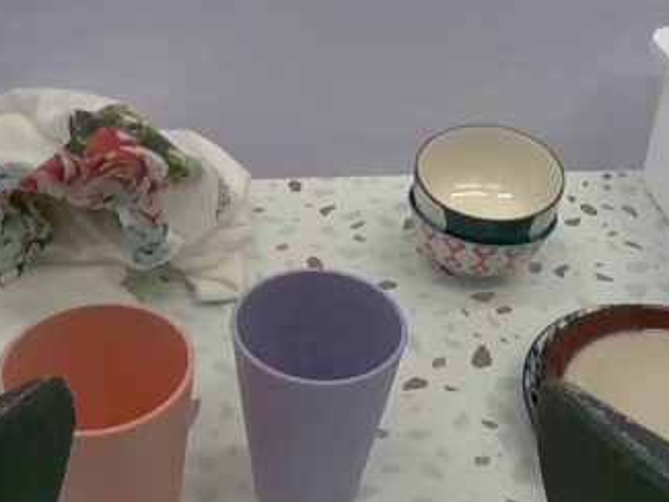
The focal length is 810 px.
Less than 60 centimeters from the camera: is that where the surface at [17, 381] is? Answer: yes
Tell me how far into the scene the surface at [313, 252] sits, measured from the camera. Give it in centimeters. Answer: 65.8 centimeters
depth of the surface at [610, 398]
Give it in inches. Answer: 20.4 inches
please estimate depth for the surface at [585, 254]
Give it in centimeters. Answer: 68.4 centimeters
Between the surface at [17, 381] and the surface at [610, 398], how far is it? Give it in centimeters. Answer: 36.0 centimeters
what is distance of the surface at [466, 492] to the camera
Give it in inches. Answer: 18.7 inches
